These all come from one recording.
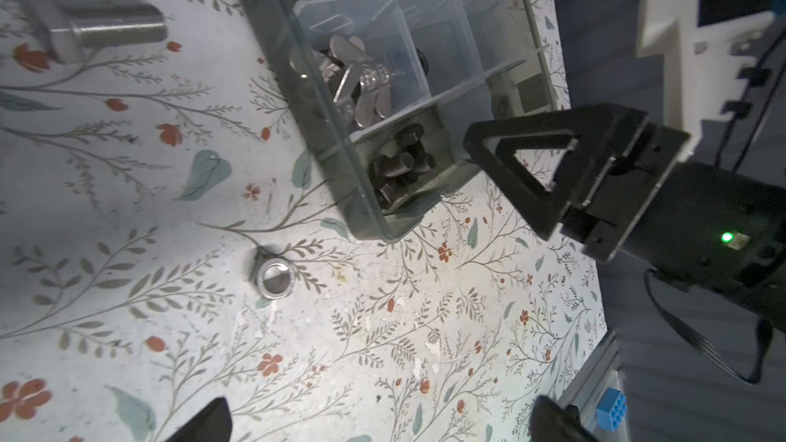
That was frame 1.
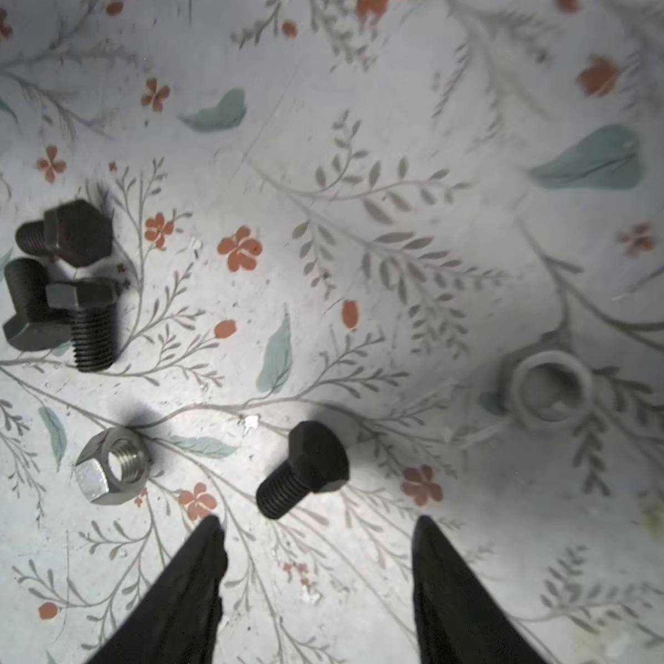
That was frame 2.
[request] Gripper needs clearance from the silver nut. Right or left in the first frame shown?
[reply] Right.
